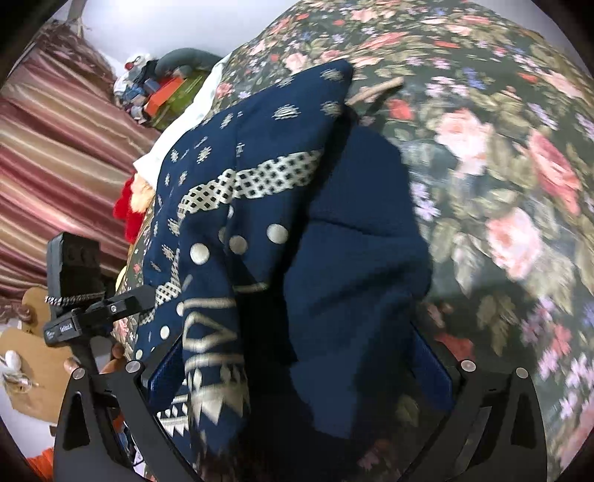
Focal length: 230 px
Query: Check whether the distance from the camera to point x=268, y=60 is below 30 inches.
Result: yes
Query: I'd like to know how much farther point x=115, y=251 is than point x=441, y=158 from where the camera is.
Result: about 47.8 inches
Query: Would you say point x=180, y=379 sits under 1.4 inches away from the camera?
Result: no
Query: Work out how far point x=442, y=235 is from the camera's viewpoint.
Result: about 4.0 inches
